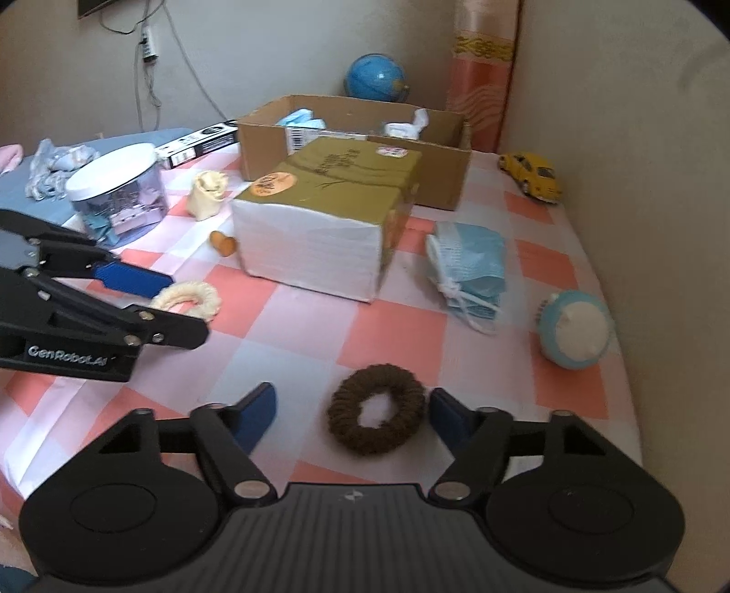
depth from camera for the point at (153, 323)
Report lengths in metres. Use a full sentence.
The distance from the camera to the point at (153, 323) is 0.145 m.
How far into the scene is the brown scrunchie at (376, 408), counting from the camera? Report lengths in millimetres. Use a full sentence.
In this image, the depth of the brown scrunchie at (376, 408) is roughly 161 mm.
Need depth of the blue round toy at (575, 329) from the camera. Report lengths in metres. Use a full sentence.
The blue round toy at (575, 329) lies at roughly 0.154 m from the camera.
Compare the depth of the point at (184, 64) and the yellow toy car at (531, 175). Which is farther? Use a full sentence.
For the point at (184, 64) versus the yellow toy car at (531, 175), the deeper object is the point at (184, 64).
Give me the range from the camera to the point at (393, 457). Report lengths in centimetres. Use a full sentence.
Measured from the camera, the point at (393, 457) is 14.4 cm away.
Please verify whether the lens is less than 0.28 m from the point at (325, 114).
No
